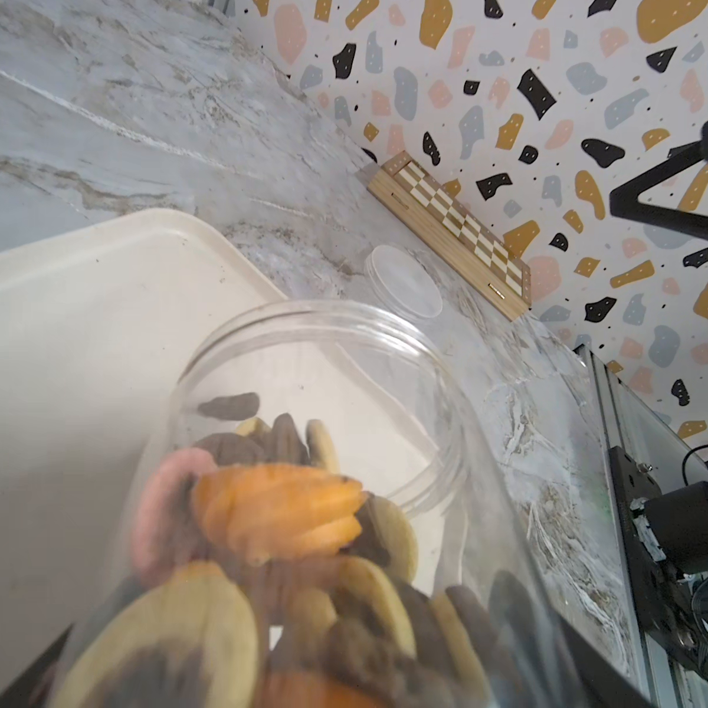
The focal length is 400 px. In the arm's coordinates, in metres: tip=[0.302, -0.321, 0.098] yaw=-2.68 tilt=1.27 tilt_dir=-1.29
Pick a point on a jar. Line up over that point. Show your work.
Jar: at (320, 569)
Where the gripper would land: (215, 653)
Offset right in the image ~ -0.027 m (measured in the arm's xy plane; from this camera angle, the point appears right of the landing spot)
Offset up in the image ~ -0.011 m (measured in the arm's xy plane; from this camera angle, the point appears above the landing spot)
Image right, in the arm's axes = (cos(yaw), sin(yaw)) = (cos(-2.68), sin(-2.68)) = (-0.895, -0.445)
Image up, in the arm's axes = (-sin(yaw), cos(yaw)) = (0.445, -0.895)
Move = offset right * image right + offset up * image up = -0.027 * (-0.895, -0.445) + (-0.011) * (0.445, -0.895) = (0.019, 0.022) m
Target = tip + move = (0.302, -0.321) + (0.019, 0.022) = (0.321, -0.299) m
Distance to move = sqrt(0.019**2 + 0.022**2) = 0.029 m
Already lined up (within 0.02 m)? 0.029 >= 0.02, so no
